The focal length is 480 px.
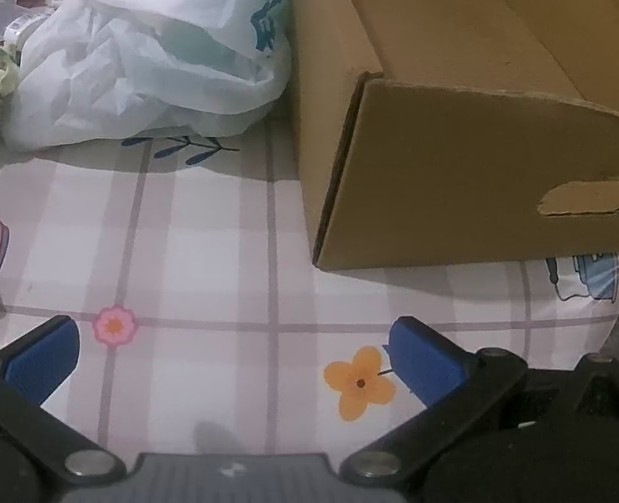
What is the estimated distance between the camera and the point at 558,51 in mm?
393

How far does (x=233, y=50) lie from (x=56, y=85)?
99 mm

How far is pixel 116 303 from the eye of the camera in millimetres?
236

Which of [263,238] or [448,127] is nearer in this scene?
[448,127]

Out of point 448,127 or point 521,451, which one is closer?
point 521,451

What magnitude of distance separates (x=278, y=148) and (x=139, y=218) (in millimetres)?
101

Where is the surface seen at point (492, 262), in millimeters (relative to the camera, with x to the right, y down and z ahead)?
(111, 8, 280)

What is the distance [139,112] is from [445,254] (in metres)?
0.186

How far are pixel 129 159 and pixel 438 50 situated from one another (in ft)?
0.893

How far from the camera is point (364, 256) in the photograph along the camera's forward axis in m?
0.254

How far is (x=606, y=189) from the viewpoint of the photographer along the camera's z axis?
0.237 m

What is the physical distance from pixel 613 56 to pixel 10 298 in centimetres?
46.4

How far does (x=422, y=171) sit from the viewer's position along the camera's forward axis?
202 mm

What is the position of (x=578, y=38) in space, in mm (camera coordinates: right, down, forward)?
(252, -182, 359)

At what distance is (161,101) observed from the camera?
245 millimetres

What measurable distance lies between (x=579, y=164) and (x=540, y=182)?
0.075 ft

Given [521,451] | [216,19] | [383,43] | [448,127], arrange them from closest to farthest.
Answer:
1. [521,451]
2. [448,127]
3. [216,19]
4. [383,43]

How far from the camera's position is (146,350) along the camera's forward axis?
225 millimetres

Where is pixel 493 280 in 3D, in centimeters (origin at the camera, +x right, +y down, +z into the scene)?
(11.0, 1.9, 27.4)

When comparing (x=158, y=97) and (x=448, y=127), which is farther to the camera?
(x=158, y=97)

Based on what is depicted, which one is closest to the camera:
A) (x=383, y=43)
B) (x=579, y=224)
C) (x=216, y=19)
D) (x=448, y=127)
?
(x=448, y=127)

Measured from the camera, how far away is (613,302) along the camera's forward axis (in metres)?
0.277

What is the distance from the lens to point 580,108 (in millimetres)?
183
